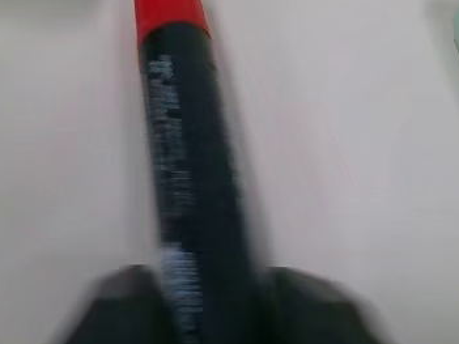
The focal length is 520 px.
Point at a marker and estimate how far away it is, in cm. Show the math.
Pixel: (208, 271)
Edge pixels: (159, 222), (241, 210)
Apparent span = √((241 - 159)² + (222 - 210)²) = 83 px
Real span ≈ 1.5 cm
Distance = focal length × real span / apparent span = 520 × 1.5 / 83 = 9.4 cm
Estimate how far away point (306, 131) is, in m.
0.124
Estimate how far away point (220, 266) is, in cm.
8.9
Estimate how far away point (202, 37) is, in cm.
11.3
